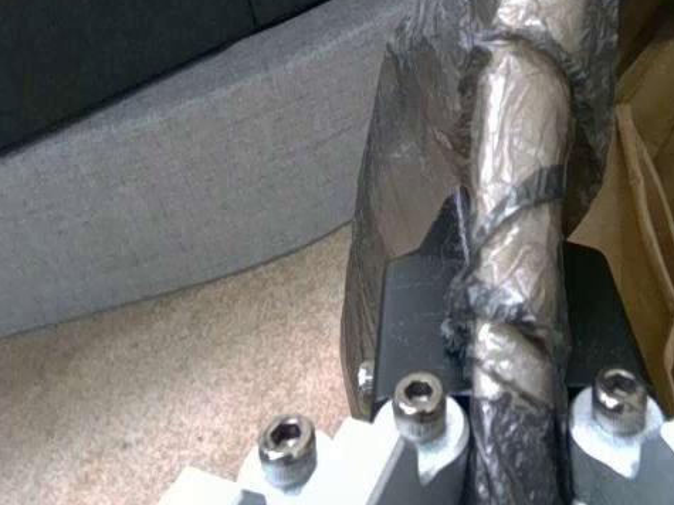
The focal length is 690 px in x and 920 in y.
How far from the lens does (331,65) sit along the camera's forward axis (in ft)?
2.080

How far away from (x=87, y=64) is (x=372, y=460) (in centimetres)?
56.0

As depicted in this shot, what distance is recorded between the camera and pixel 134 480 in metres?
0.632

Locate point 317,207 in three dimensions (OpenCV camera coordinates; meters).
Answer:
(-0.019, -0.035, 0.714)

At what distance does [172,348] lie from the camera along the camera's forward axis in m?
0.702

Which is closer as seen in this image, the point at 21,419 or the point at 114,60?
the point at 114,60

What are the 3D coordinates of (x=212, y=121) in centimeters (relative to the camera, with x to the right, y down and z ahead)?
(-10.9, -8.8, 63.0)

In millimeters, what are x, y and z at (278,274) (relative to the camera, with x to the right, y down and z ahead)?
(-57, 16, 726)

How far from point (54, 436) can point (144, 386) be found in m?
0.081

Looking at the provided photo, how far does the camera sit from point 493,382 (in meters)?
0.100

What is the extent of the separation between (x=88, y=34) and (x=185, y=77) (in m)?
0.082

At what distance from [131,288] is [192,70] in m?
0.194

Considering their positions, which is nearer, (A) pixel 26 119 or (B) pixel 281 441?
(B) pixel 281 441

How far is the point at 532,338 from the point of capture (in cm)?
10.1

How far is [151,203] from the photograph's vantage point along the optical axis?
66.7cm

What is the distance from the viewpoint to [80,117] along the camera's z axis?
0.615m

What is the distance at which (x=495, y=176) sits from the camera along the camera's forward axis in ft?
0.346

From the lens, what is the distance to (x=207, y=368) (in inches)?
26.82

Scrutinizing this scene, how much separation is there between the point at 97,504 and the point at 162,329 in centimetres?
13.8

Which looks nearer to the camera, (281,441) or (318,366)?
(281,441)

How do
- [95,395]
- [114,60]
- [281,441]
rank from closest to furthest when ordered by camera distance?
[281,441] → [114,60] → [95,395]

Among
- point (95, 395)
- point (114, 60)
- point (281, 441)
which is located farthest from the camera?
point (95, 395)
